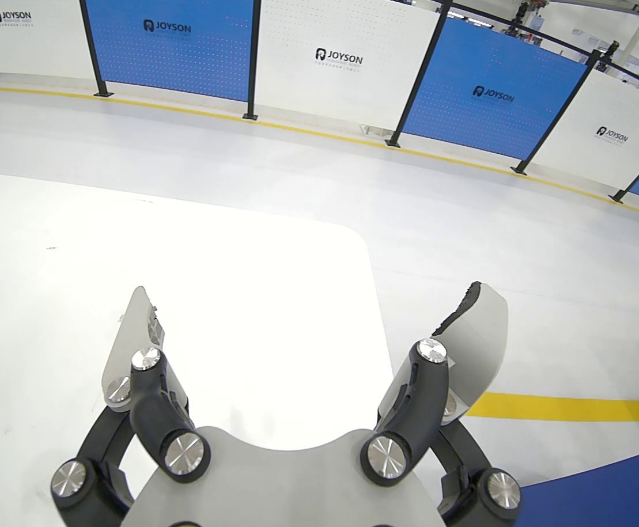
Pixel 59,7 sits 188 cm from the camera.
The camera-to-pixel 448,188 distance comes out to 235 cm.
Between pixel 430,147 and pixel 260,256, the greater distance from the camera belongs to pixel 430,147.
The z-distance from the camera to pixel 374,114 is 261 cm.
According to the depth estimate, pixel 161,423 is 6 cm from the camera.
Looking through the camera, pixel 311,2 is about 202 cm away.
